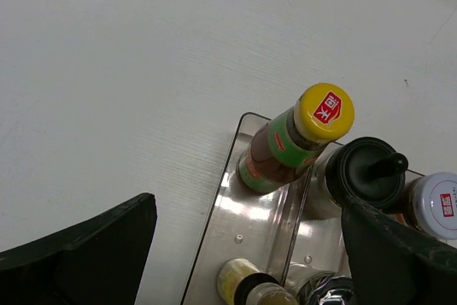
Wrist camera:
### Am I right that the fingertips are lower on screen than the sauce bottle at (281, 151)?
yes

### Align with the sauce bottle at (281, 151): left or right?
right

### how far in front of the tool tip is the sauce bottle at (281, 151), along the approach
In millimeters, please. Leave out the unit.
71

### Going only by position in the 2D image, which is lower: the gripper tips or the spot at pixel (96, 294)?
the spot at pixel (96, 294)

